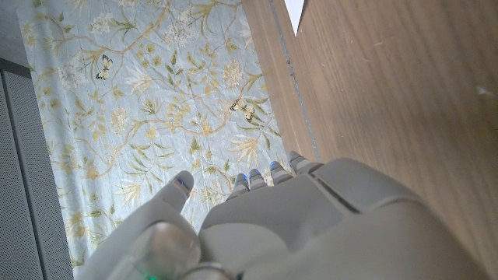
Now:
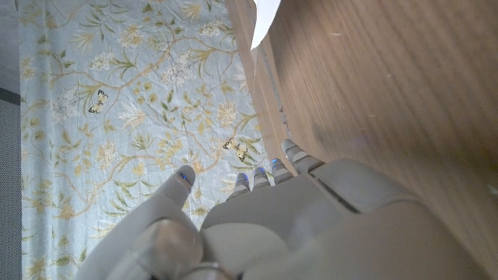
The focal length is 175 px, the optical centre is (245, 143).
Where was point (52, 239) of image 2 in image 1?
[84, 196]
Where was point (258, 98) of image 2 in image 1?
[265, 54]
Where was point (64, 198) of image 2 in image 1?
[87, 161]
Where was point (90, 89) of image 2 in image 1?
[94, 54]
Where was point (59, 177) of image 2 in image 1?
[80, 142]
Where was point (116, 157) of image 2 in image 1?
[128, 122]
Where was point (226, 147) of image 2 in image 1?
[233, 108]
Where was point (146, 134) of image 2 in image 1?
[154, 98]
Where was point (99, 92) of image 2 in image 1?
[104, 58]
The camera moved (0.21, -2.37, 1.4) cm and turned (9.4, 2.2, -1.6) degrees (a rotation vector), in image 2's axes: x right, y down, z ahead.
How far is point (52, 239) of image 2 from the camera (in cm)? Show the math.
Same point in image 1: (84, 196)
Lens distortion: small, but non-square pixels can throw off triangulation
Depth by eye ≈ 53.9 cm
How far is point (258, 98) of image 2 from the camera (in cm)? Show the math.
Same point in image 1: (265, 54)
Lens distortion: small, but non-square pixels can throw off triangulation
Depth by eye ≈ 49.5 cm
